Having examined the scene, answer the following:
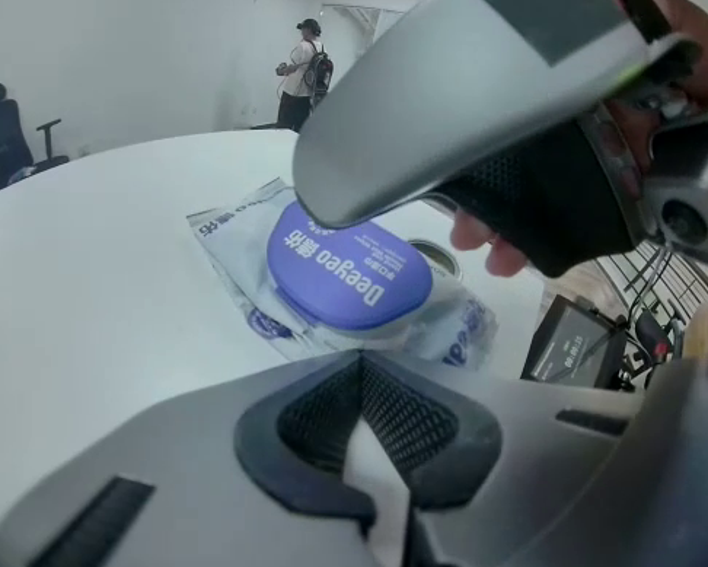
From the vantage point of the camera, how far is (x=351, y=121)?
0.248 feet

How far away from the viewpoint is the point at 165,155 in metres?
0.26

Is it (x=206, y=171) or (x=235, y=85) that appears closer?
(x=206, y=171)

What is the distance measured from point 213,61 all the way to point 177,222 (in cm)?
319.8

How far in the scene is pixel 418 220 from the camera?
264mm

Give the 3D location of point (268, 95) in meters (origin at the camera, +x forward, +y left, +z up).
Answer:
(2.633, 1.420, 2.977)

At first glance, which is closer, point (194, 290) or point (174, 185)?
point (194, 290)

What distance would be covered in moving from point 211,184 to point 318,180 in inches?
9.08

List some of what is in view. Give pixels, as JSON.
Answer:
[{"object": "pack", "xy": [260, 241]}, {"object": "lid", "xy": [340, 276]}]

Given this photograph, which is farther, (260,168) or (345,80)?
(260,168)

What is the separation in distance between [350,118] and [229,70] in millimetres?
3483

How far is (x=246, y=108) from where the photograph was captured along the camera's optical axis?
2.44 m

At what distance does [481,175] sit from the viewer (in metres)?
0.08

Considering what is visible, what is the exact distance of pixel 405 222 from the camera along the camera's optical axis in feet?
0.84

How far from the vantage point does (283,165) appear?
30.4 cm

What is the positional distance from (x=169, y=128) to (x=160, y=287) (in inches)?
115.50

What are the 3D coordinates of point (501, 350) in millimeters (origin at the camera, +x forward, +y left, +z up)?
(166, -124, -60)

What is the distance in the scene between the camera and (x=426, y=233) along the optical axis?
250mm
